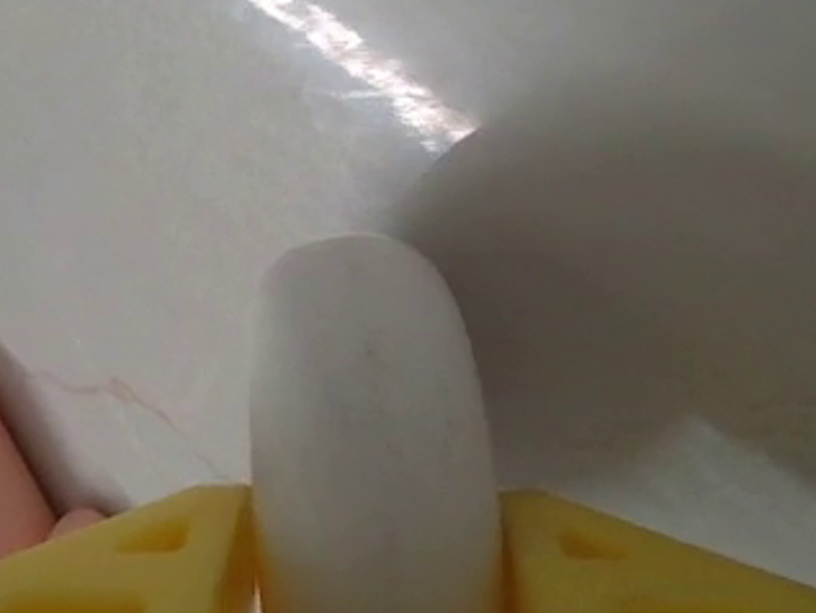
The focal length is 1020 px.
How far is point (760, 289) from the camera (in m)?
0.090
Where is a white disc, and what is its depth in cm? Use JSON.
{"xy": [364, 405], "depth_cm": 7.9}
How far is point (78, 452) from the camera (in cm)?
17.6
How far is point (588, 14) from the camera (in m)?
0.090
